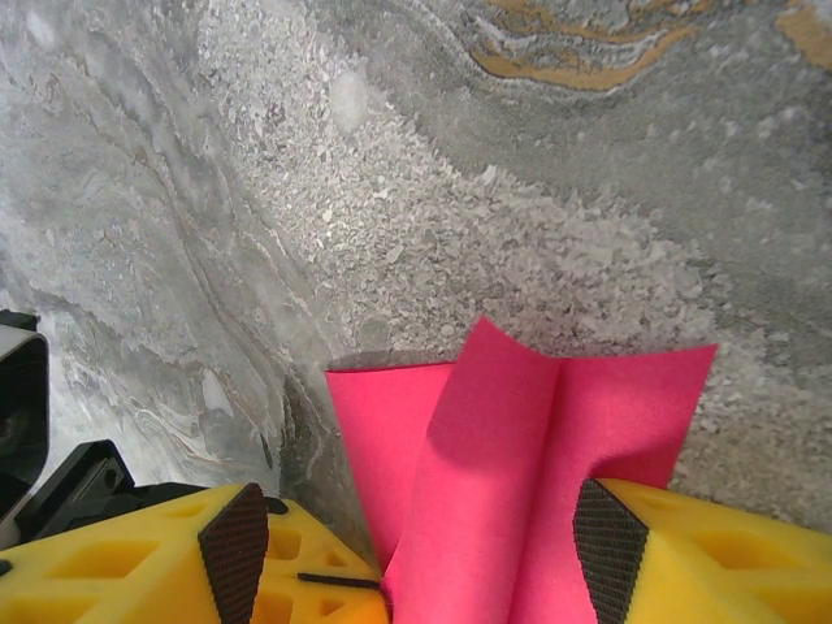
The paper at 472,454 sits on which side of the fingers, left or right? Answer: right
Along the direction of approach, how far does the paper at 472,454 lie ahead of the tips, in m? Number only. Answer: 0.01
